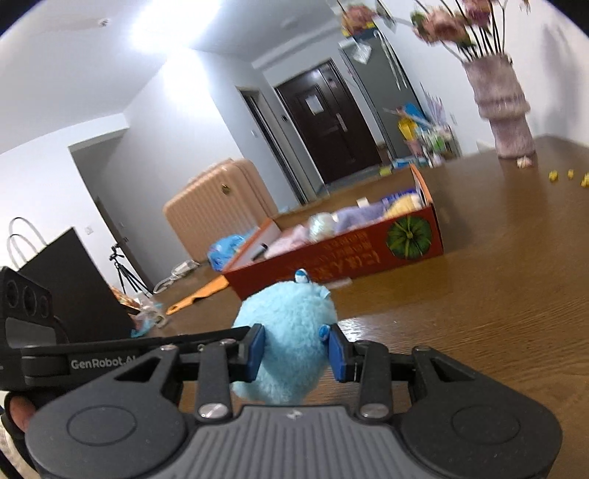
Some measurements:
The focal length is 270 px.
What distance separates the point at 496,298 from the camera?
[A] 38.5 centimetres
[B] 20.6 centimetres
B
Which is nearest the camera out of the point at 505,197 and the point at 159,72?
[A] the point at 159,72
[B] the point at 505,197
B
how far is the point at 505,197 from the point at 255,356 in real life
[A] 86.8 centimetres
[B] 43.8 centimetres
B
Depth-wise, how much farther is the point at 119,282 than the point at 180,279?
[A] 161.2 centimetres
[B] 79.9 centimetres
A
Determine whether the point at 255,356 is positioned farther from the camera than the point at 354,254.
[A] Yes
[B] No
B
